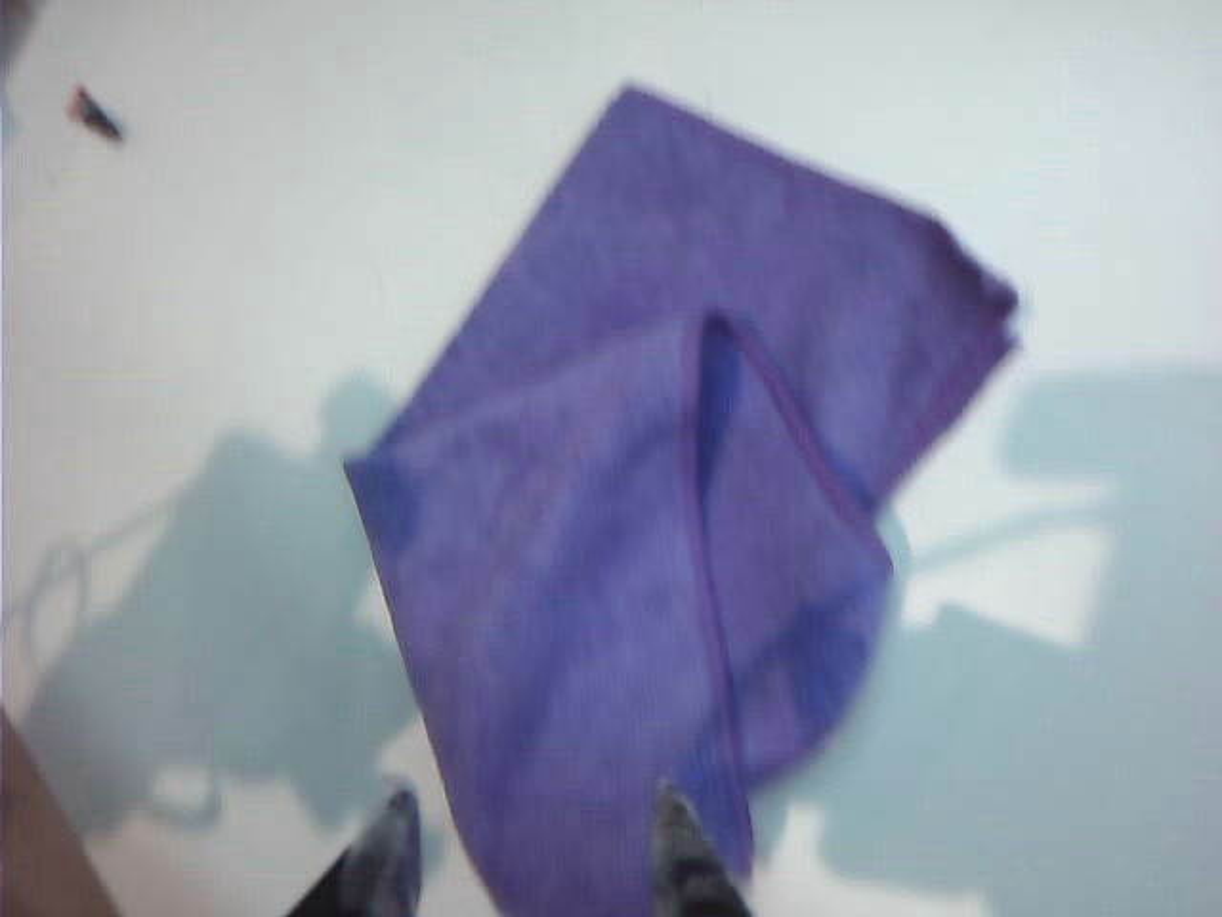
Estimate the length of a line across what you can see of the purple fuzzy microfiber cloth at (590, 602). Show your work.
Actual size ~ 21.5 cm
Endpoints: (476, 861), (786, 161)
Size in pixels = sqrt((786 - 476)**2 + (861 - 161)**2) = 766 px
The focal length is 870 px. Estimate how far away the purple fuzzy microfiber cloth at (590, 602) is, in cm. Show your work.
Depth = focal length * actual size / size in pixels = 870 * 21.5 / 766 = 24.4 cm
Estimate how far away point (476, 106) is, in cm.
31.7
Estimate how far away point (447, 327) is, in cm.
30.4
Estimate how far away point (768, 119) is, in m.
0.263
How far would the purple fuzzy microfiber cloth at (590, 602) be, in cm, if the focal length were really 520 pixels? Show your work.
Depth = focal length * actual size / size in pixels = 520 * 21.5 / 766 = 14.6 cm
